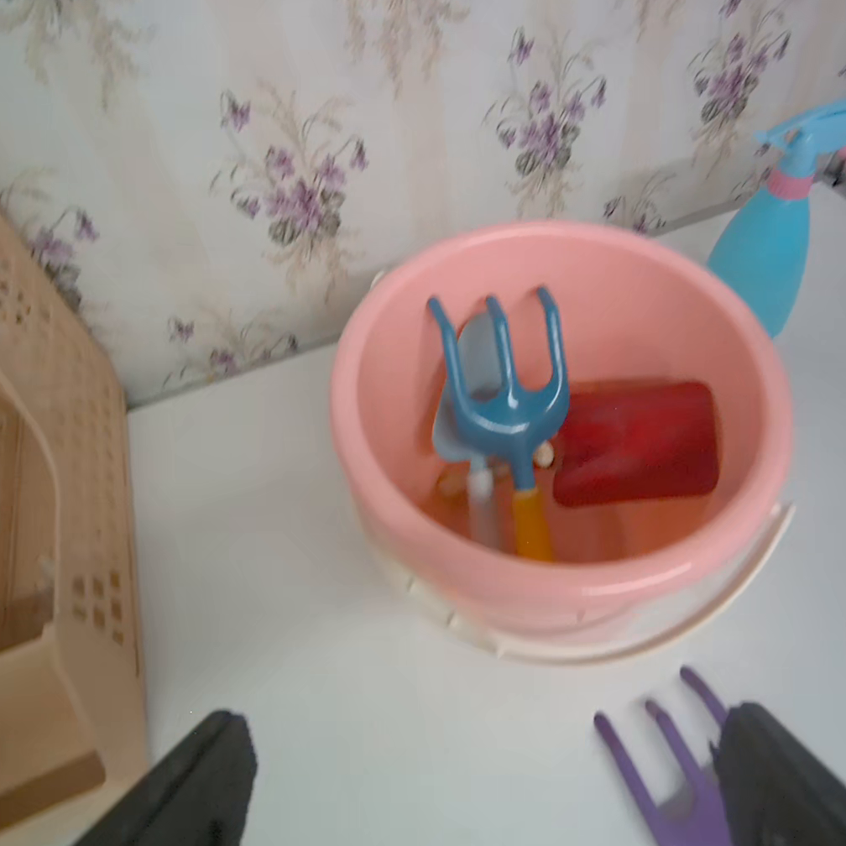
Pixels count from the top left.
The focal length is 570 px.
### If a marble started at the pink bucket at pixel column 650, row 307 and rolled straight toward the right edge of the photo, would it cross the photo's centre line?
No

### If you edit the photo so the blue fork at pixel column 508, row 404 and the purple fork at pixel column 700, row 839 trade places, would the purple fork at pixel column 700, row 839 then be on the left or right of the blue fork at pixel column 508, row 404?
Left

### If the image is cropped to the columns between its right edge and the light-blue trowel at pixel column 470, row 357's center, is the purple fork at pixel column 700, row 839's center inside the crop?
Yes

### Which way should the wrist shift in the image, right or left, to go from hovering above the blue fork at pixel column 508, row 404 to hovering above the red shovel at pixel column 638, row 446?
Right

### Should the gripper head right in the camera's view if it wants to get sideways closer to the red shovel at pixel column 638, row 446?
Yes

